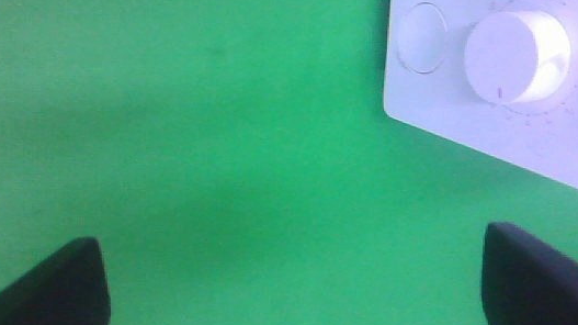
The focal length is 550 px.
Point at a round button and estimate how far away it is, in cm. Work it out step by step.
Pixel: (421, 40)
Edge pixels: (421, 2), (421, 73)
Span in the image = 73 - 2 = 71 px
Real span ≈ 3.4 cm
Depth = focal length × real span / span in the image = 550 × 3.4 / 71 = 26.3 cm
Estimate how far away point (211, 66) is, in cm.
27.3
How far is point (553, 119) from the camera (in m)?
0.206
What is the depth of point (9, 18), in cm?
22.8
